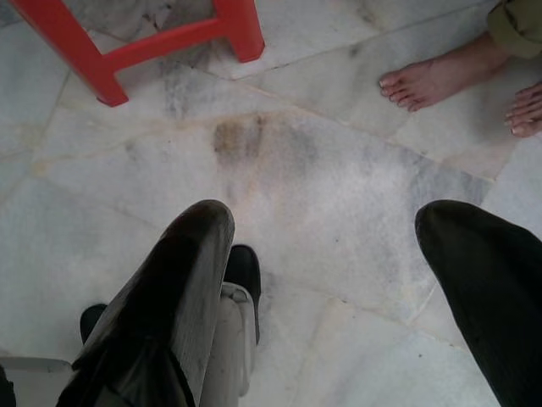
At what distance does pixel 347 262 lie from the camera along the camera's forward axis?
0.634 metres

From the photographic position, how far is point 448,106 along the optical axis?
66.1cm

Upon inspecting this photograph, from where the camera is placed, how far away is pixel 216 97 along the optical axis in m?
0.659

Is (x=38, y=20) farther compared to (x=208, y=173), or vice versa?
(x=208, y=173)

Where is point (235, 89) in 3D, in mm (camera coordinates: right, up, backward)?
(-67, 212, -659)

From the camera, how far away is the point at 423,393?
61.9 centimetres

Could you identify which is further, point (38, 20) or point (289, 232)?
point (289, 232)

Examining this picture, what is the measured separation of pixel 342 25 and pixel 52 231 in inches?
27.01

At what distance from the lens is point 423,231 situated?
98 mm

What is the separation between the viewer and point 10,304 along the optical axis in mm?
631

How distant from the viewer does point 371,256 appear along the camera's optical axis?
634mm

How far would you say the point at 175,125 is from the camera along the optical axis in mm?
655

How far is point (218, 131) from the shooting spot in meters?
0.655

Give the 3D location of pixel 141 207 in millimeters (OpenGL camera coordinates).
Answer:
(-245, -15, -644)

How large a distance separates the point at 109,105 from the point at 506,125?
30.39 inches

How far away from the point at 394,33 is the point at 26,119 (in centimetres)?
73.5

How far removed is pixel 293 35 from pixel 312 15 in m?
0.056

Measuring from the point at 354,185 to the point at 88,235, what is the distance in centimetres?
51.1

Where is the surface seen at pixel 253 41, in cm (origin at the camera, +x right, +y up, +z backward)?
(-3.0, 28.3, -60.8)

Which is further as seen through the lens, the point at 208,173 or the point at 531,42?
the point at 208,173

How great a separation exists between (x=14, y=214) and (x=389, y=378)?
2.509 feet
